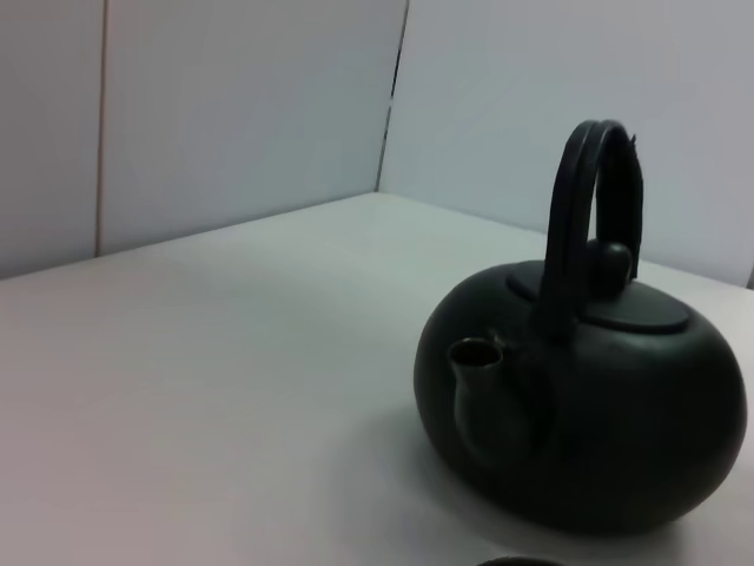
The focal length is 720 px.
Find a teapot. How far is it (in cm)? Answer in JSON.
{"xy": [590, 413], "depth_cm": 25.0}
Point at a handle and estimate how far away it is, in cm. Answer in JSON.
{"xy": [576, 223], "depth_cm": 25.3}
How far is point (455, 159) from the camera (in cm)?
78.8
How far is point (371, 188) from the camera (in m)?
0.83
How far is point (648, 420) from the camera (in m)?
0.25
